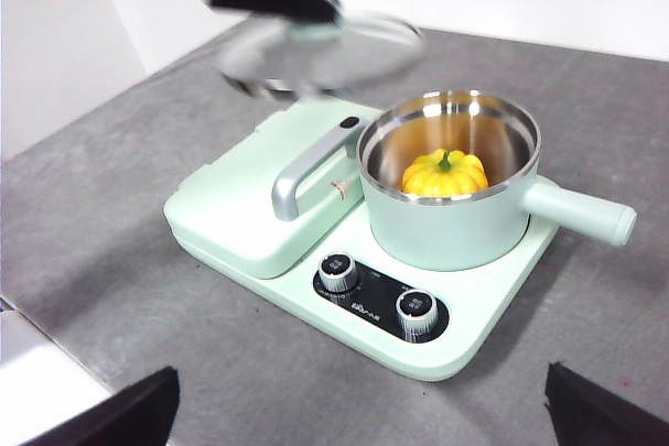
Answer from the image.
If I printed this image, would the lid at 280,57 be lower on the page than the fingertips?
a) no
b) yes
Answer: a
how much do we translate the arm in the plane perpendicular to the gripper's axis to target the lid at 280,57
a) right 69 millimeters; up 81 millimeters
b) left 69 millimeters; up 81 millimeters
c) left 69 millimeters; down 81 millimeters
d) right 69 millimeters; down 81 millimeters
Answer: b
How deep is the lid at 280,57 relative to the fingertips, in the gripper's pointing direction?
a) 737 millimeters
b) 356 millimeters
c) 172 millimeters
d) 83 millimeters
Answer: b
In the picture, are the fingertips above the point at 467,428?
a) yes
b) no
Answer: a
